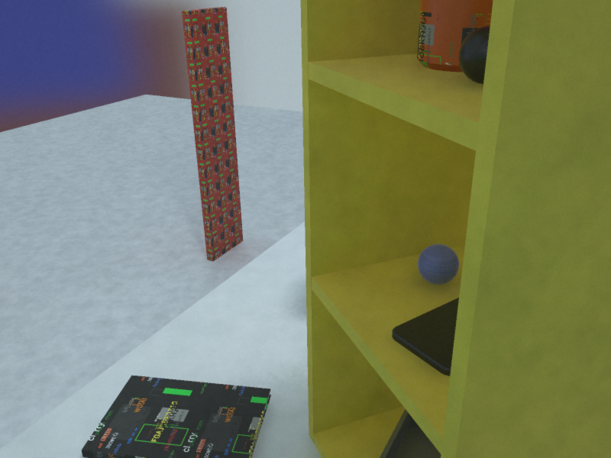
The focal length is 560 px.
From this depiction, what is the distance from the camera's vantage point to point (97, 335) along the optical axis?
2.162 meters

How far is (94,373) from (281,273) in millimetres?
1155

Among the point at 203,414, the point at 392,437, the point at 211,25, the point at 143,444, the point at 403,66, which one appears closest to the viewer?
the point at 403,66

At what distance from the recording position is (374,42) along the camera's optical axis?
539 millimetres

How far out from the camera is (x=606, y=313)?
0.390 m

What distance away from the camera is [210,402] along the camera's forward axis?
0.776 meters

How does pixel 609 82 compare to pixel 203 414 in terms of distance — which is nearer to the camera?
pixel 609 82

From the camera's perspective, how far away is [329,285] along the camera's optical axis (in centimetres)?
60.0

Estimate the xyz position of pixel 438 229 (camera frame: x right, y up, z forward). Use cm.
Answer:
(15.6, 0.0, 65.9)

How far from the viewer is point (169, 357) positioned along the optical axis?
0.887m

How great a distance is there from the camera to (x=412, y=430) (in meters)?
0.714

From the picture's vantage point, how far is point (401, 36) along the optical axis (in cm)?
54.6

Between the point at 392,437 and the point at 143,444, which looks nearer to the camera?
the point at 392,437

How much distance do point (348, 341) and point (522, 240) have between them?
1.233 ft

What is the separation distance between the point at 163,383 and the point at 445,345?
0.478 meters

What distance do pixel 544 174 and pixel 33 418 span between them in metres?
1.860

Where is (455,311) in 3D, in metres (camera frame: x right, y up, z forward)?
(0.144, -0.079, 0.537)
